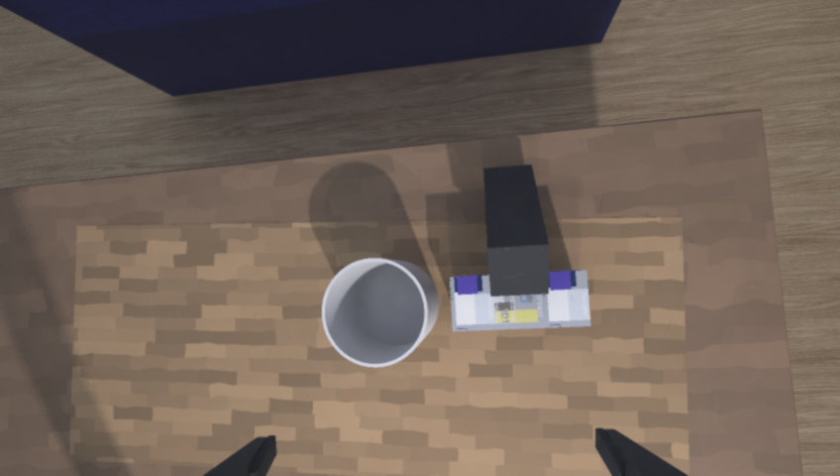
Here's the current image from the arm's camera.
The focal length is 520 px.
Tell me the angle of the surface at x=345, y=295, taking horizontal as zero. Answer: 89°
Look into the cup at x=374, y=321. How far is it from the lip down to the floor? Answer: 9 cm
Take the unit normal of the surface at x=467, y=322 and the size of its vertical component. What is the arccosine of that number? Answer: 0°
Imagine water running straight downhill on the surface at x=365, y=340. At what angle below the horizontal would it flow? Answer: 89°
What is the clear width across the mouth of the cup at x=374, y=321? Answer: 9 cm
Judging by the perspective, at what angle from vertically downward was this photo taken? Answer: 9°
